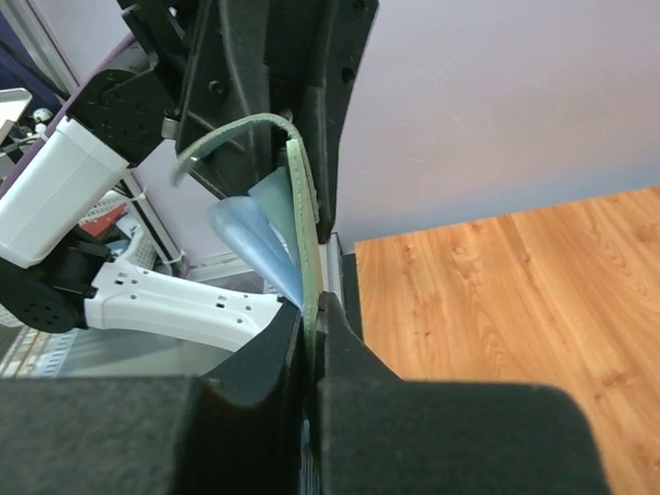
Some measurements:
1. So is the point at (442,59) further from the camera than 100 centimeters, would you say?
no
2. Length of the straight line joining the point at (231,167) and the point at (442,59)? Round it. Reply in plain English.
The actual distance between the point at (231,167) and the point at (442,59) is close to 52 centimeters.
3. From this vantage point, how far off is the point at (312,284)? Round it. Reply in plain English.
In this image, the depth of the point at (312,284) is roughly 13 centimeters.
